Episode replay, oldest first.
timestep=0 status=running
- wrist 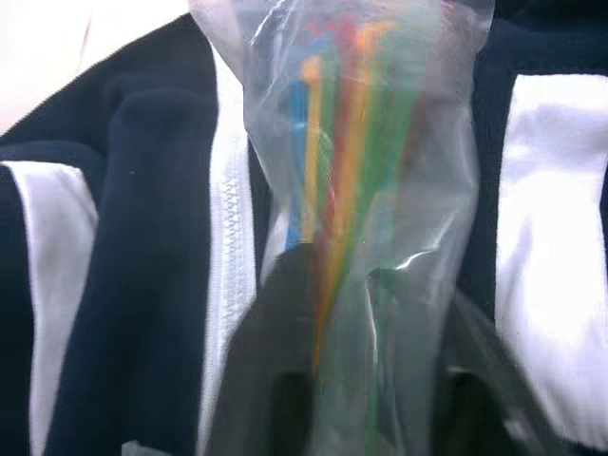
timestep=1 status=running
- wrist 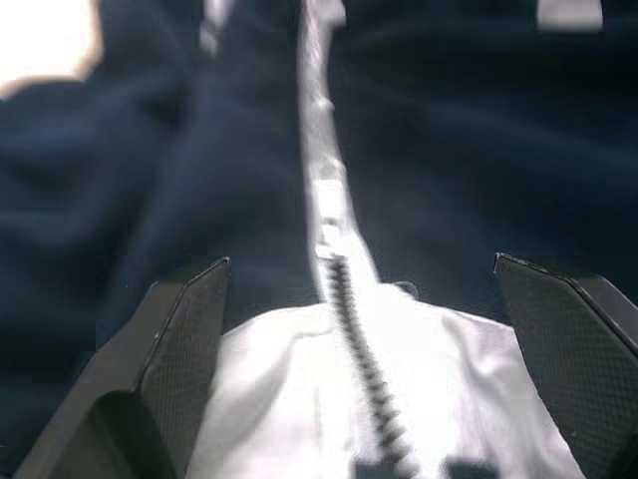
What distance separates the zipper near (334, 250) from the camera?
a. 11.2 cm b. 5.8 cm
a
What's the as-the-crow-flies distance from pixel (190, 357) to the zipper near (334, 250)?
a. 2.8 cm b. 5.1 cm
b
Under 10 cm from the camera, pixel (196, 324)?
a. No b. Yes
b
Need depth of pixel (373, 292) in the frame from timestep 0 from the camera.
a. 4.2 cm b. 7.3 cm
b
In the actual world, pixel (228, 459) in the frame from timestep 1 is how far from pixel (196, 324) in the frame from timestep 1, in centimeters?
2.7 cm
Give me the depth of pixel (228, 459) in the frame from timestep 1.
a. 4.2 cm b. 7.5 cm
b
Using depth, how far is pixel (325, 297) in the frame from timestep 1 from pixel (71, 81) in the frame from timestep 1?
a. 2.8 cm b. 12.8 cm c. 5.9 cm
b
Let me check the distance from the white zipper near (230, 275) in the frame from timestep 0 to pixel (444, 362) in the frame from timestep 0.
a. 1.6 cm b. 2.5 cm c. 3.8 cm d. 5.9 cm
d
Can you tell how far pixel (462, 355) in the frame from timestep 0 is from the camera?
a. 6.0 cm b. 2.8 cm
a
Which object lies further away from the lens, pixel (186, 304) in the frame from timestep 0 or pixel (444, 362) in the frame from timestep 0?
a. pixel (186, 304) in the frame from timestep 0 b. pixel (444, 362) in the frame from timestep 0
a
